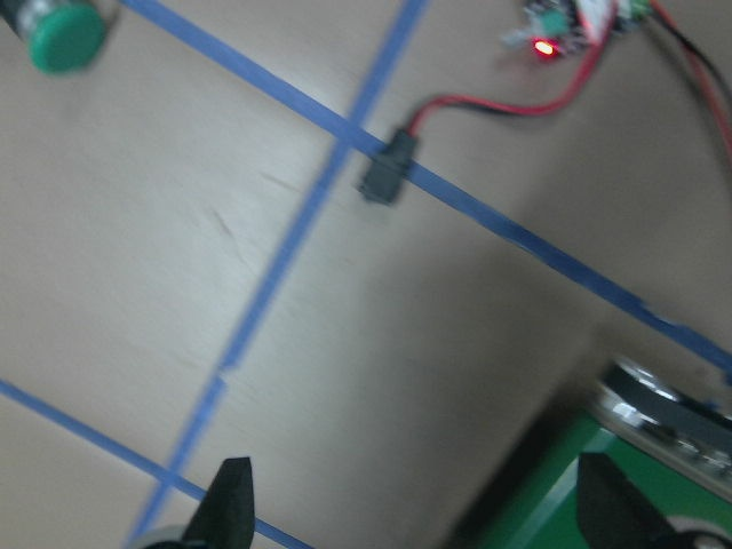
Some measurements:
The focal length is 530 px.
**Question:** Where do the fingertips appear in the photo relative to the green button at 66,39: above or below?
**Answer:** below

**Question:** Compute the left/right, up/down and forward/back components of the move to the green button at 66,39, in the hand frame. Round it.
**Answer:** 15 centimeters left / 16 centimeters up / 10 centimeters forward

